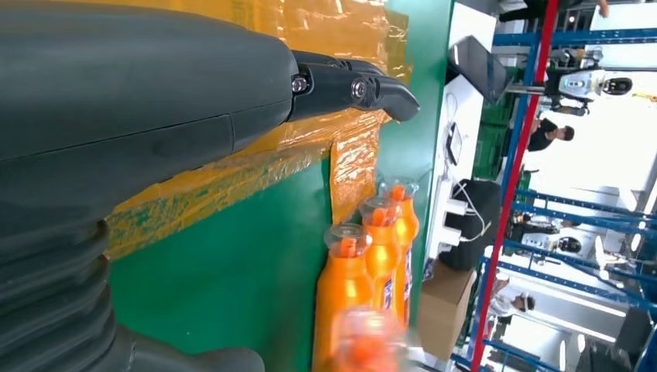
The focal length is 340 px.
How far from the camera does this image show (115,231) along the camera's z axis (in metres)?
0.222

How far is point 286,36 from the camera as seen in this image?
1.031 feet

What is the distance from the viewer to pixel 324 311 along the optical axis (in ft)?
1.468
